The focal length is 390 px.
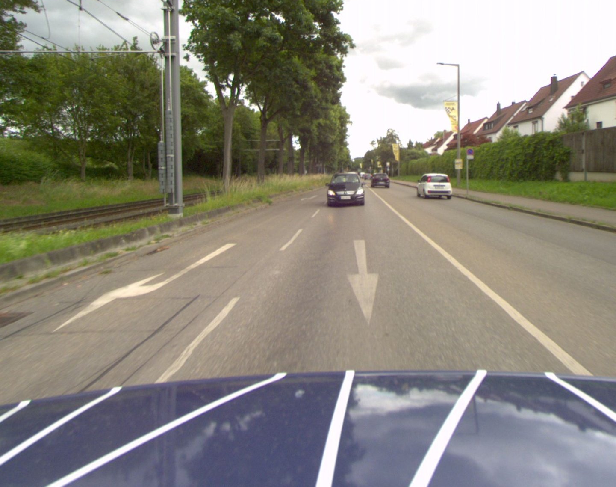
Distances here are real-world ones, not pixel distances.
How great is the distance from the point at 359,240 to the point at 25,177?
965 inches

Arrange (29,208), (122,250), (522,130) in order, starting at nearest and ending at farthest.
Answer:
(122,250), (29,208), (522,130)

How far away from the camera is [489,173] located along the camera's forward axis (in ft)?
97.2

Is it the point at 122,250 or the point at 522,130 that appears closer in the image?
the point at 122,250

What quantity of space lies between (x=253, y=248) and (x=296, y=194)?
65.7 feet

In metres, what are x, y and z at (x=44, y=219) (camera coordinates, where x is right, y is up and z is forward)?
(-11.81, 1.25, 19.31)

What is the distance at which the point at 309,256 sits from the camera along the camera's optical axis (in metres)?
8.09

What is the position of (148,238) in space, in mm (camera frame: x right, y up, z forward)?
(-3672, 191, 9800)

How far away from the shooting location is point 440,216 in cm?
1484

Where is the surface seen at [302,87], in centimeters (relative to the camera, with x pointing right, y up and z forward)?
(-23, 743, 1777)

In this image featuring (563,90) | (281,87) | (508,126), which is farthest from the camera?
(508,126)

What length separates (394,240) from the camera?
9.74 metres

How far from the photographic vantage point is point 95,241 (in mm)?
8744

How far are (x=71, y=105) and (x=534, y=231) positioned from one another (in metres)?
31.4

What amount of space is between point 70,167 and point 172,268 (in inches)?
1117

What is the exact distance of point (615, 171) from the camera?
15.6 metres

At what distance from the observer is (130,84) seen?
105 feet

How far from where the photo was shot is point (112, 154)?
33518 mm

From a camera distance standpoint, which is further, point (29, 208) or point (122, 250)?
point (29, 208)

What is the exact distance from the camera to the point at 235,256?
860 cm

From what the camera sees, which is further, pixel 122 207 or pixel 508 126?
pixel 508 126

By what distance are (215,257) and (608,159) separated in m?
17.8

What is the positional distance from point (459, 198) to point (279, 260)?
19.2 m
